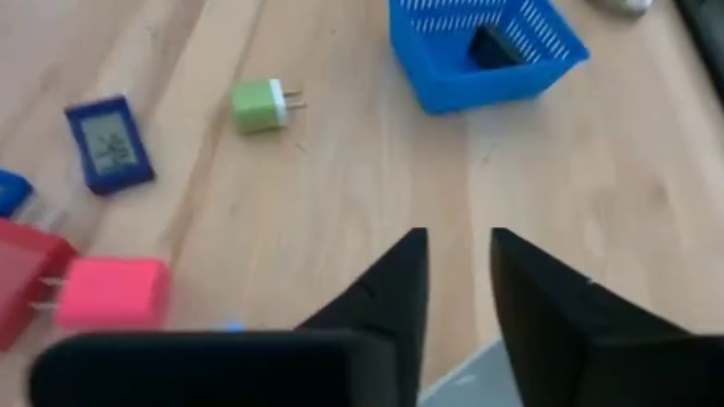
For 'the gripper does not have the pink block at <114, 294> on its ___ side' to be inaccurate in the camera view, which word goes in the blank, left or right?
Answer:
Left
Splitting the image down the middle, would the left piece hold more or less of the red block at <35, 254> than the right piece?
Answer:
More
